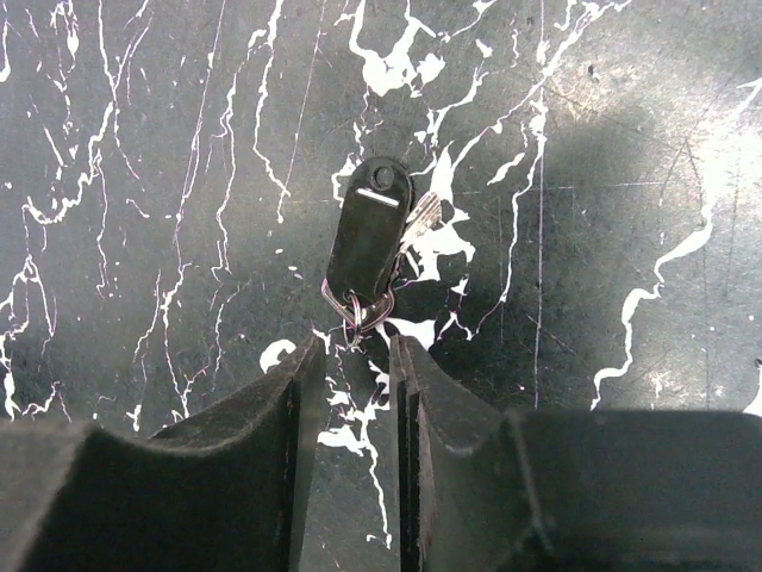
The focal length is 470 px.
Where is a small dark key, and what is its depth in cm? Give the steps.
Location: (379, 190)
Edge pixels: (355, 294), (388, 158)
Apparent size = sqrt((388 - 355)**2 + (294 - 158)**2) = 140 px
Real size ~ 4.4 cm
Distance = focal length * real size / apparent size = 470 * 4.4 / 140 = 14.8 cm
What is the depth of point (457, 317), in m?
0.147
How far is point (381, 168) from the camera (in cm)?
14.4
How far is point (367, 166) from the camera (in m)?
0.145
